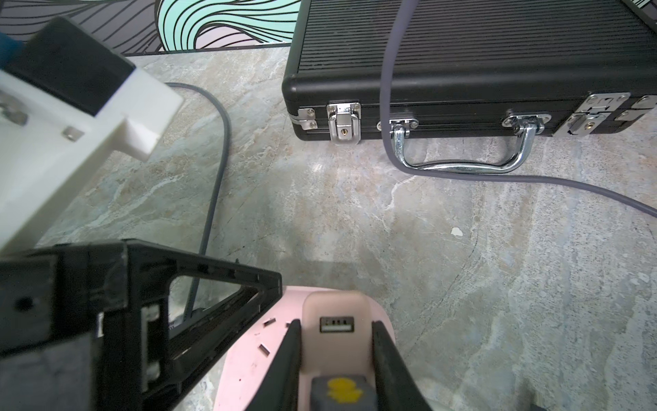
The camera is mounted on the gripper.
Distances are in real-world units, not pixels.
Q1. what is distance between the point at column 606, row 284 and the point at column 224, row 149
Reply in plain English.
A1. The point at column 224, row 149 lies at a distance from the point at column 606, row 284 of about 34.1 centimeters.

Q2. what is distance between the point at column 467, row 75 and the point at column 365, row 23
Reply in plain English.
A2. The point at column 365, row 23 lies at a distance from the point at column 467, row 75 of about 11.0 centimeters.

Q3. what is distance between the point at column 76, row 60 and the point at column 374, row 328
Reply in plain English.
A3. The point at column 374, row 328 lies at a distance from the point at column 76, row 60 of about 14.7 centimeters.

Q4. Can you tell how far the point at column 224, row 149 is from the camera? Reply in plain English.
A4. The point at column 224, row 149 lies at roughly 24.5 centimeters from the camera.

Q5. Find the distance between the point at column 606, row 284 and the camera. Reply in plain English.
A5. The camera's distance to the point at column 606, row 284 comes out to 16.6 centimeters.

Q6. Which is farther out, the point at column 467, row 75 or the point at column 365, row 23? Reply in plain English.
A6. Out of the point at column 467, row 75 and the point at column 365, row 23, the one further from the camera is the point at column 365, row 23.

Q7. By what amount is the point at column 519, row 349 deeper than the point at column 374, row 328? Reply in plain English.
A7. The extra depth of the point at column 519, row 349 over the point at column 374, row 328 is 6.4 centimeters.

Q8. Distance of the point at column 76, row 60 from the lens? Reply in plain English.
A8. The z-distance from the camera to the point at column 76, row 60 is 8.7 centimeters.

